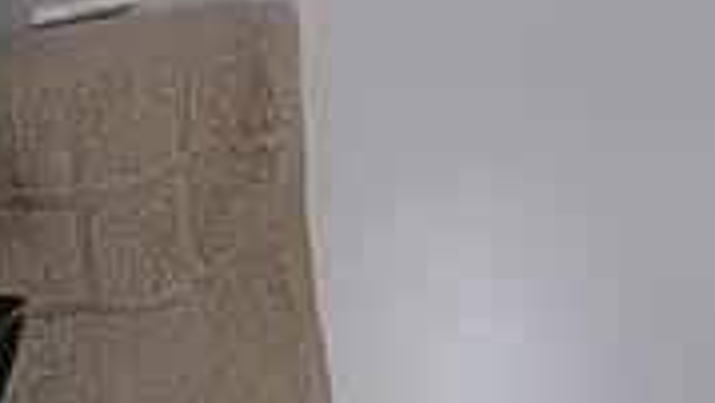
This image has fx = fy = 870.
What is the depth value of the spot at pixel (697, 33)? Round it.

The spot at pixel (697, 33) sits about 13 inches away.

For the spot at pixel (185, 17) and the spot at pixel (457, 1), whose distance to the camera is larger?

The spot at pixel (457, 1) is the farther one.

At what distance from the camera does the spot at pixel (573, 69) appear? Round it.

Around 12 inches.

Depth reading at the spot at pixel (1, 189)? Round it.

8 inches.

Could you estimate how far the little white tag at pixel (85, 9) is from the camera? Round it.

8 inches.

Work out how far the spot at pixel (21, 261) is from the camera's viewpoint. Round it.

Maybe 8 inches.

Checking: how far is the spot at pixel (29, 181) from my camera right now? Round it.

8 inches or so.

Give an estimate of the distance between the spot at pixel (457, 1) and the little white tag at pixel (85, 9). Round it.

About 5 inches, straight-line.

